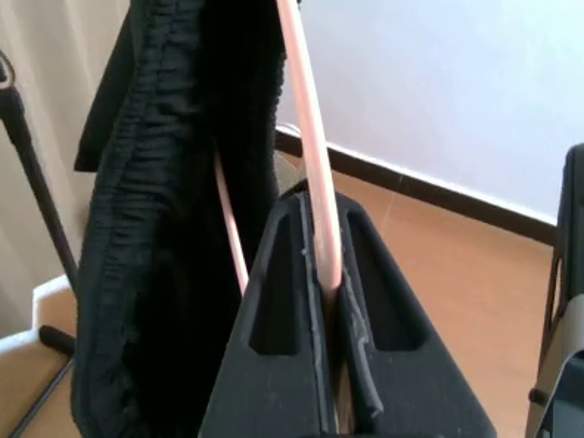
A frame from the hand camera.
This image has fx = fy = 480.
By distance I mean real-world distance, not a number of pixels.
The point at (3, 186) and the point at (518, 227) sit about 1.48m from each other.
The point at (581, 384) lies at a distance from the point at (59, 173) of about 1.18m.
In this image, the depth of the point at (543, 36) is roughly 1.21m.
